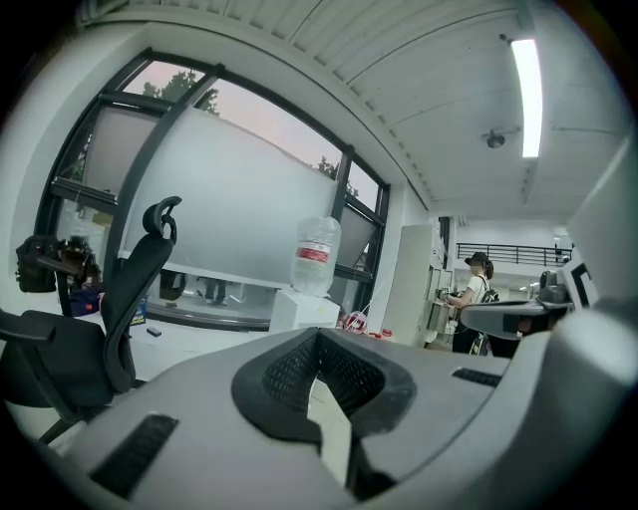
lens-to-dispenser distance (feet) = 2.3
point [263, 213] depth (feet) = 3.8
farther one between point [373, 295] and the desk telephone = not visible
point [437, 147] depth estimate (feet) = 4.7
